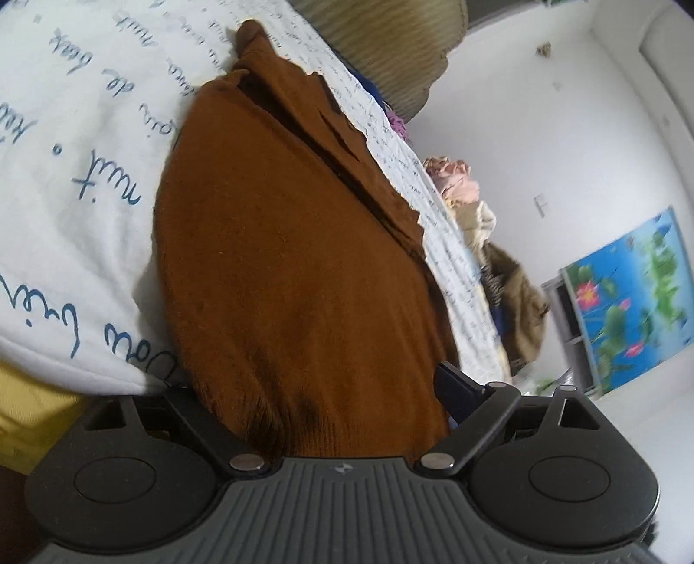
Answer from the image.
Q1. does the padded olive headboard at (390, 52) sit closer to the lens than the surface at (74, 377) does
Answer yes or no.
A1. no

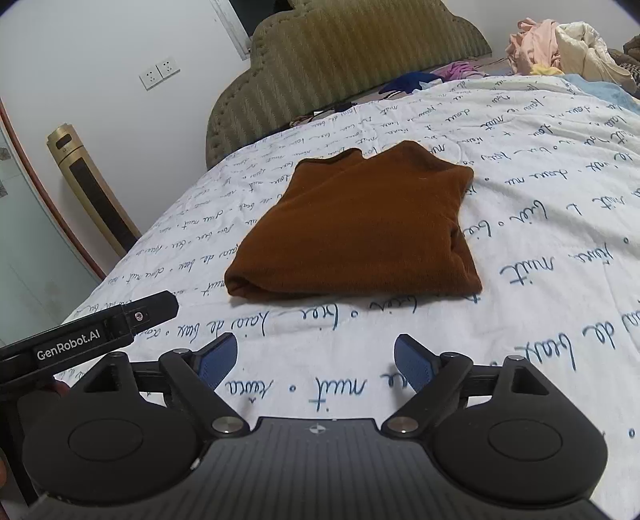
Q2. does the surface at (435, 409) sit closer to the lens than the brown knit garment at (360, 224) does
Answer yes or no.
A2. yes

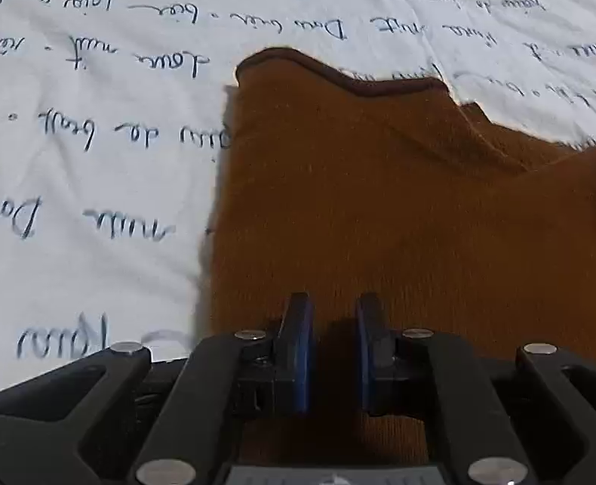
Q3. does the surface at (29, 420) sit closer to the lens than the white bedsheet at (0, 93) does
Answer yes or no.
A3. yes

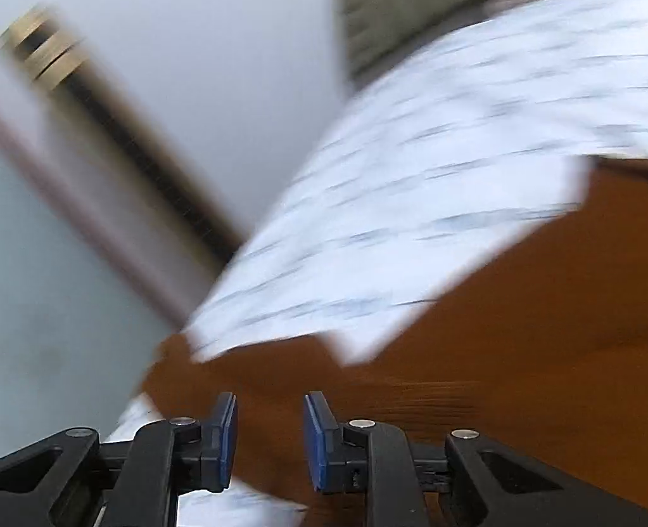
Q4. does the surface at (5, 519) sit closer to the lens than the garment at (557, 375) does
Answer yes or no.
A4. yes

